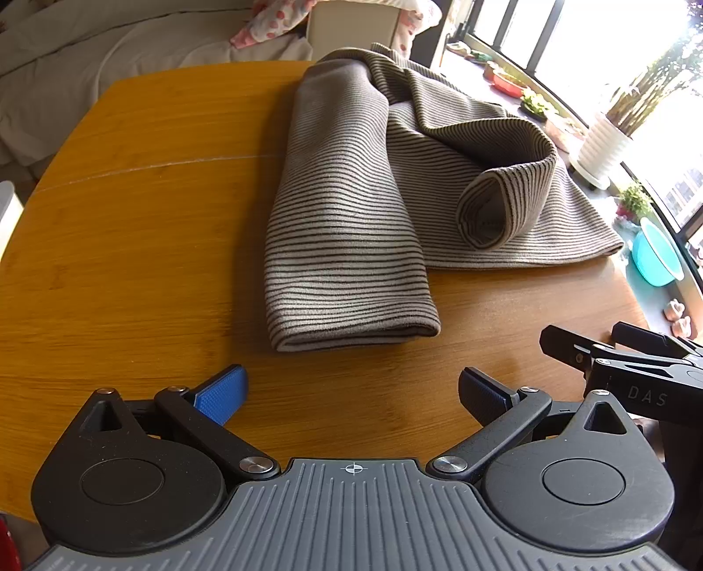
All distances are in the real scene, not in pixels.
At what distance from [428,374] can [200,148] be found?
274 millimetres

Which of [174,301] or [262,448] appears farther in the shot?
[174,301]

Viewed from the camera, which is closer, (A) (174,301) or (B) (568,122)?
(A) (174,301)

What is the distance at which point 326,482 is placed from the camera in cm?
5.6

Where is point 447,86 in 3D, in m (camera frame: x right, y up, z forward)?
(0.106, 0.229, 0.306)

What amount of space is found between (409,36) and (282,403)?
0.98 metres

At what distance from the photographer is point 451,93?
0.30 meters

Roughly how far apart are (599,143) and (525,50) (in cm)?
168.2

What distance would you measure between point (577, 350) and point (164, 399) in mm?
206

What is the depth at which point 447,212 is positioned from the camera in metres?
0.24

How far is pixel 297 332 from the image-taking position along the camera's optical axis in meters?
0.16

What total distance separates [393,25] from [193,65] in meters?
0.54

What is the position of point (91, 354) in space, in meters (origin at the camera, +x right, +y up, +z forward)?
(-0.163, -0.039, 0.155)

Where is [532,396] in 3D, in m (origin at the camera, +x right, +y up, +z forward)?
(0.056, -0.032, 0.087)

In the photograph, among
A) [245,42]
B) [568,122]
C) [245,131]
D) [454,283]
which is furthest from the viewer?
[568,122]

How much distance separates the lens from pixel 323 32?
650 mm

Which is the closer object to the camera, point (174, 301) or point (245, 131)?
point (174, 301)

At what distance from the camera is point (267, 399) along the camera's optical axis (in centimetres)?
16.8

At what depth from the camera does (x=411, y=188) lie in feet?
0.81

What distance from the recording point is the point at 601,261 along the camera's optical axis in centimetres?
29.3

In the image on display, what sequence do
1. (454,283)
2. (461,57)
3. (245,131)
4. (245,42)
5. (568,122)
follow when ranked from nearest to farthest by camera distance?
(454,283)
(245,131)
(245,42)
(568,122)
(461,57)

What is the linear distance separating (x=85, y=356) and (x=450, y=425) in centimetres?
22.9

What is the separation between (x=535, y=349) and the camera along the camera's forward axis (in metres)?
0.22
